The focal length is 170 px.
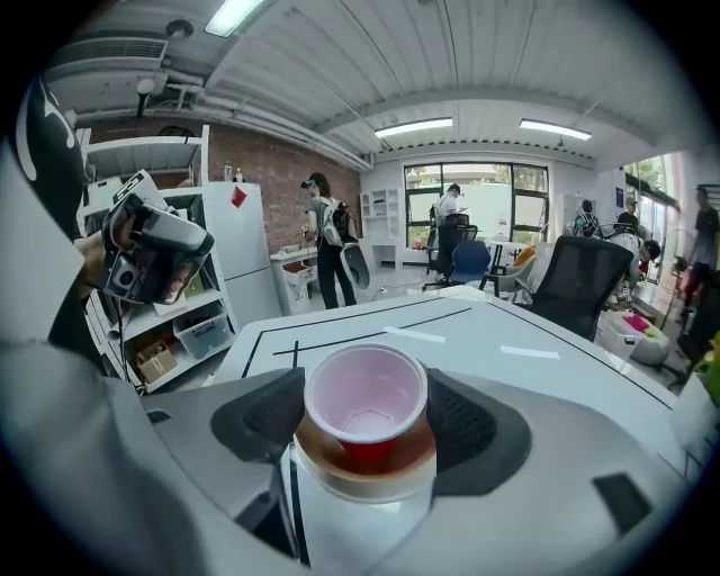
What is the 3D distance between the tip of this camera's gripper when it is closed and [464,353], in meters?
0.197

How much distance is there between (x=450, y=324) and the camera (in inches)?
11.45

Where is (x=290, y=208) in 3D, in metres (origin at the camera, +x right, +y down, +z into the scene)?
(-1.104, -1.263, 2.454)

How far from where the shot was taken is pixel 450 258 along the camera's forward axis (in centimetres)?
204.8

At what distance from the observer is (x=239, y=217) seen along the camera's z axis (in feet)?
4.169

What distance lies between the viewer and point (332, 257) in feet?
5.386

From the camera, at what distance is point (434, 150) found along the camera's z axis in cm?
302.2

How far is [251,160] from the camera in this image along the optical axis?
5.600 feet

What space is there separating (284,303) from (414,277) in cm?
242.7

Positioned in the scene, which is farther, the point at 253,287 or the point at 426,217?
the point at 426,217

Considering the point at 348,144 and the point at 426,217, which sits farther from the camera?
the point at 426,217

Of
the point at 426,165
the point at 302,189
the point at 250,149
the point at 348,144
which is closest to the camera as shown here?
the point at 250,149

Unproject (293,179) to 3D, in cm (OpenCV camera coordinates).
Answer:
(-108.0, -174.7, 236.3)

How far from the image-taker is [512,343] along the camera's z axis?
21.4 cm

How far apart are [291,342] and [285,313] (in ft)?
6.664

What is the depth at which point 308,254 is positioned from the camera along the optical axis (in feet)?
7.217

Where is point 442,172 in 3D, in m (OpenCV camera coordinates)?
(1.955, -2.747, 3.366)

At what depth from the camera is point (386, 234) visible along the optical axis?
411.9cm

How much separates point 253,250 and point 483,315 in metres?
1.780

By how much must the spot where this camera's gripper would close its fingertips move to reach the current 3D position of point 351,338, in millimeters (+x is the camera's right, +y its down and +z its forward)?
(-8, 31, 173)

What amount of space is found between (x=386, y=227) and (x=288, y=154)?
8.783ft

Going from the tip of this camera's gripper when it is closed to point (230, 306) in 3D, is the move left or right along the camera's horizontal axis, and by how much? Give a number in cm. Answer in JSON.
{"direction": "left", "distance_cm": 110.6}

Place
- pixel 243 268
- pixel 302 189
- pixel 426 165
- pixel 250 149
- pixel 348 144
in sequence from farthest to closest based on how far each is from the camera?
pixel 426 165 > pixel 348 144 > pixel 302 189 > pixel 250 149 > pixel 243 268

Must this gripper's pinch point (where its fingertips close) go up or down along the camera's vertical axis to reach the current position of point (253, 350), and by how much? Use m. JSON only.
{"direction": "down", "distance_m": 0.052}

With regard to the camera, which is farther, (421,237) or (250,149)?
(421,237)

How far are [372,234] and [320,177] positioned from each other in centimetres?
295.4

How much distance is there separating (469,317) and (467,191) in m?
4.339
